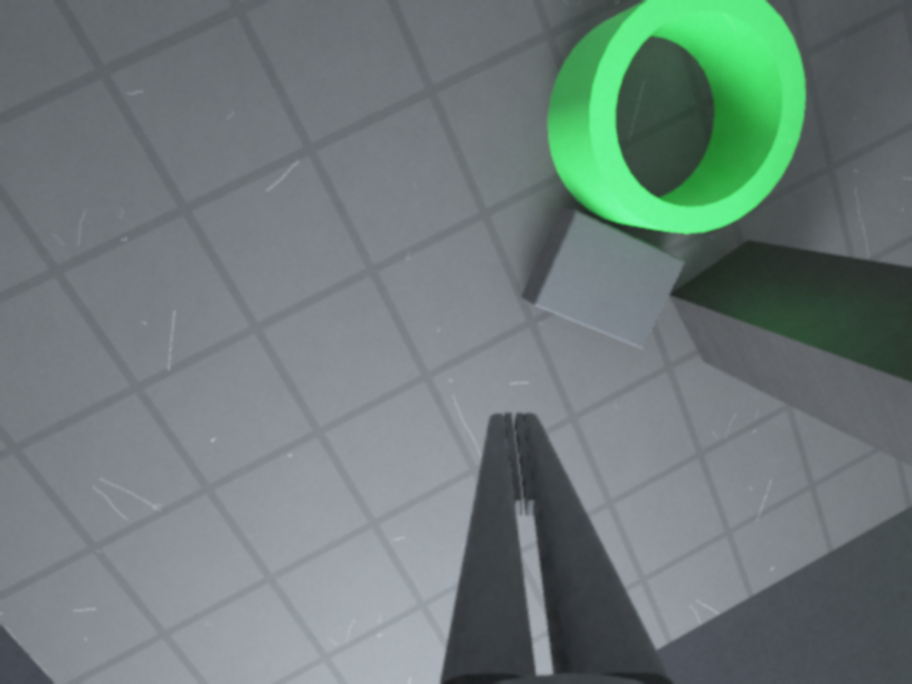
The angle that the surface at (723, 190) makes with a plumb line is 1 deg.
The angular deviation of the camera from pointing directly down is 19 deg.
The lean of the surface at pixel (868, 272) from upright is 0 deg.
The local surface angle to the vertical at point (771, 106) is 0 deg.
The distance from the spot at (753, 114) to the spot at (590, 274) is 10.0 cm.
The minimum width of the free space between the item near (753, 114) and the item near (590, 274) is 0.5 cm.
